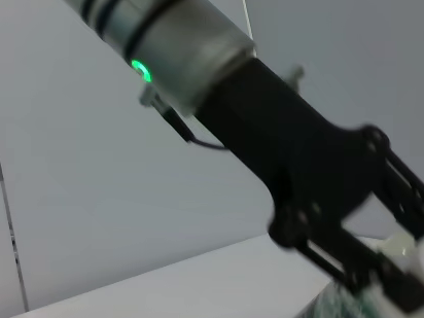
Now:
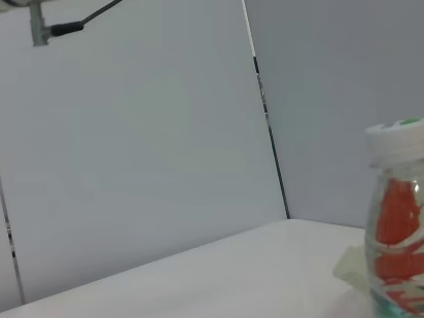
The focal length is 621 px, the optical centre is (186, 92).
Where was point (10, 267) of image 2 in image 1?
[13, 272]
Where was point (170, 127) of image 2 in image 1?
[173, 134]
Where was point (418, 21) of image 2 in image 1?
[419, 30]
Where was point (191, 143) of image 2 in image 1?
[194, 150]
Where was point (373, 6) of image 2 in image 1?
[374, 16]
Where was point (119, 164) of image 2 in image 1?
[122, 171]
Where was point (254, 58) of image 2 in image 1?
hidden
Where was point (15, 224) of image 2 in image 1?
[19, 231]
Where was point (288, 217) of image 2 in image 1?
hidden
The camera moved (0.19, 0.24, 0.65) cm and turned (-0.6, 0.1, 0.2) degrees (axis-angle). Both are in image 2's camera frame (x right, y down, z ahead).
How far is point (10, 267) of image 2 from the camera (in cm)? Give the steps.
Same point in image 1: (13, 272)
Lens distortion: small
Corrected for the turn = (13, 272) rotated by (0.6, -0.1, -0.2) degrees = (13, 266)
Disparity in x = 13 - 10 = 3 px, too small to triangulate
Depth: about 81.8 cm
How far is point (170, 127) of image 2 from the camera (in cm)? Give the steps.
Same point in image 1: (173, 134)
Lens distortion: small
Corrected for the turn = (173, 134) rotated by (0.6, -0.1, -0.2) degrees = (172, 128)
Disparity in x = 172 - 170 = 2 px, too small to triangulate
Depth: about 91.3 cm
